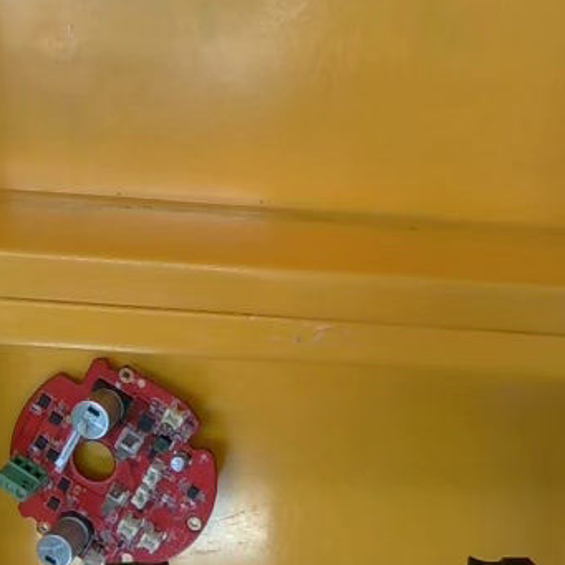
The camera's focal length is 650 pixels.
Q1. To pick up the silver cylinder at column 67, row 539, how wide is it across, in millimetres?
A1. Approximately 14 mm.

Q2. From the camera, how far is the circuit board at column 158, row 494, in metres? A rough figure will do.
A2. Approximately 0.27 m.

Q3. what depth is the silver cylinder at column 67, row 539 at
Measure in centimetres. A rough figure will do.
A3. Approximately 27 cm.

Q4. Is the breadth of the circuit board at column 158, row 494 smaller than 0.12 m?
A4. Yes.

